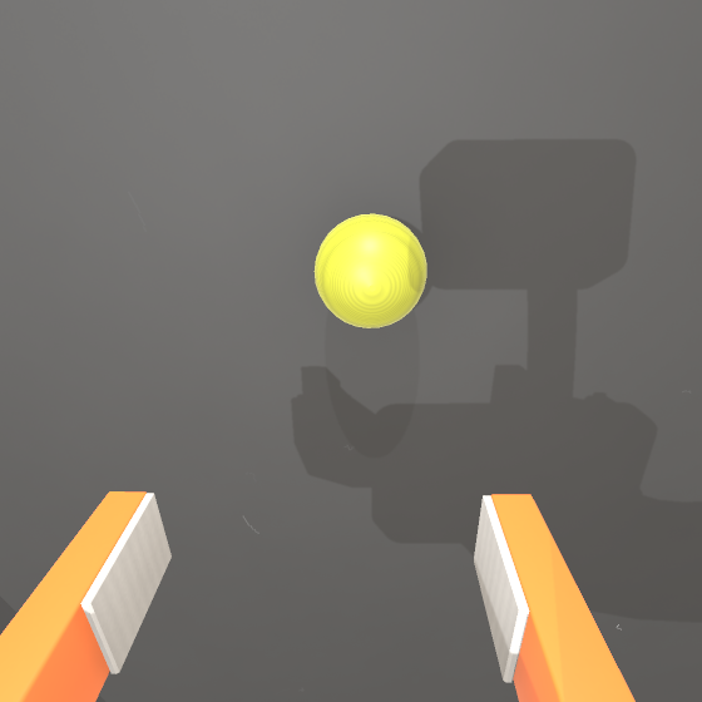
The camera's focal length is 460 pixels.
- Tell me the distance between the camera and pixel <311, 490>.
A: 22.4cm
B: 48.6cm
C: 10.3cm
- A
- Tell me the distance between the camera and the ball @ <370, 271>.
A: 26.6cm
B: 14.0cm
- B
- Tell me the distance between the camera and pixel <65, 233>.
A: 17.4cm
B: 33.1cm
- A
